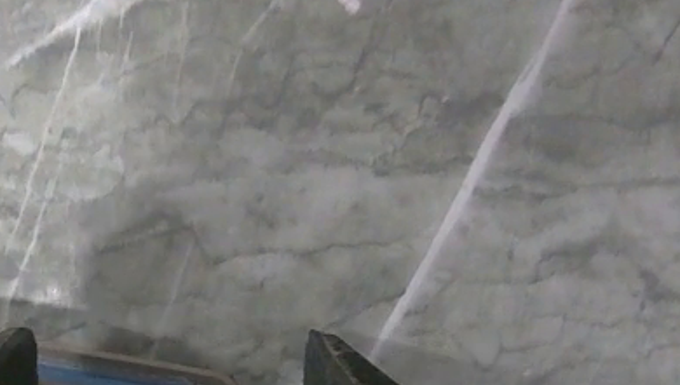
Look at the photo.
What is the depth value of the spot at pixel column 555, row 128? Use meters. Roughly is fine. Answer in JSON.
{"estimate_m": 0.14}

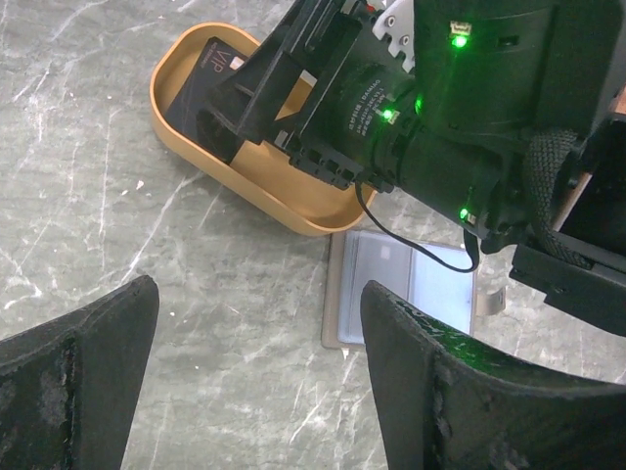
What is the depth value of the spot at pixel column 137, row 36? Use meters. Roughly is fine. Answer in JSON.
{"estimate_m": 0.33}

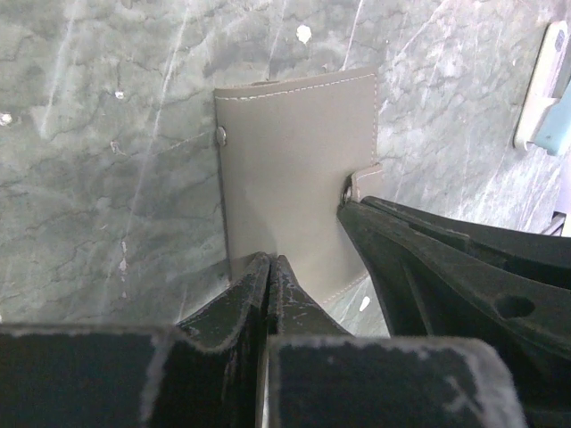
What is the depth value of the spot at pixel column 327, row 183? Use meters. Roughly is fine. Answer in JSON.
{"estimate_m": 0.16}

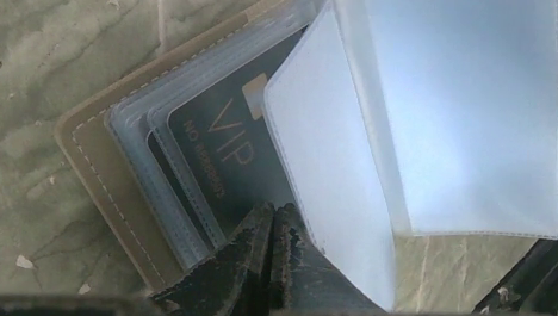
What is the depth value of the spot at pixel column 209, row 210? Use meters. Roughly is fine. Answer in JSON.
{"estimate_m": 0.14}

